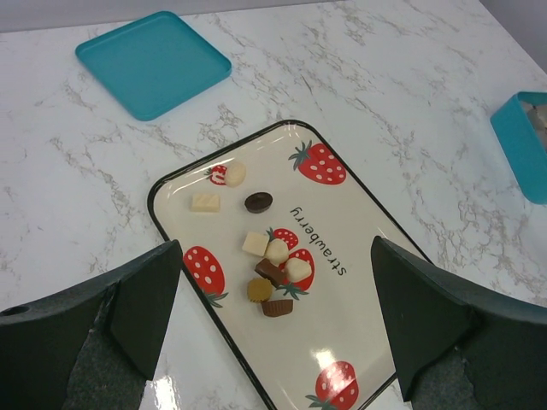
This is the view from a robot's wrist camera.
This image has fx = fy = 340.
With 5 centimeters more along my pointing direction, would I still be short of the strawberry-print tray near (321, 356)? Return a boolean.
false
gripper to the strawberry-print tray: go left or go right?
I'd say right.
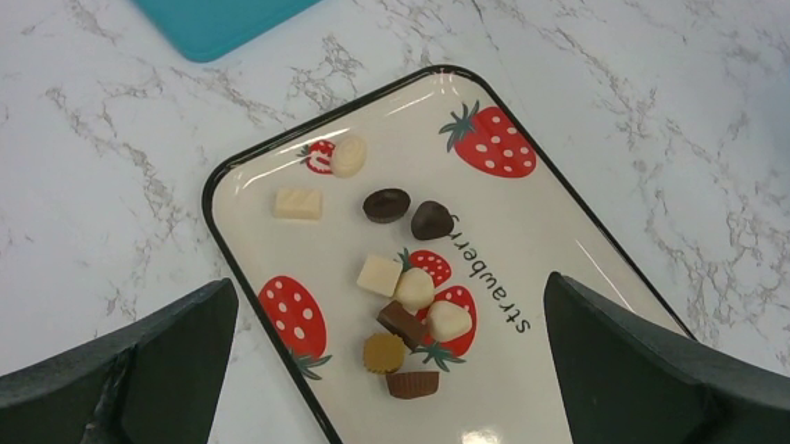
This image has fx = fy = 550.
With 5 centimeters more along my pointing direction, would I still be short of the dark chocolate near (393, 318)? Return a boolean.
true
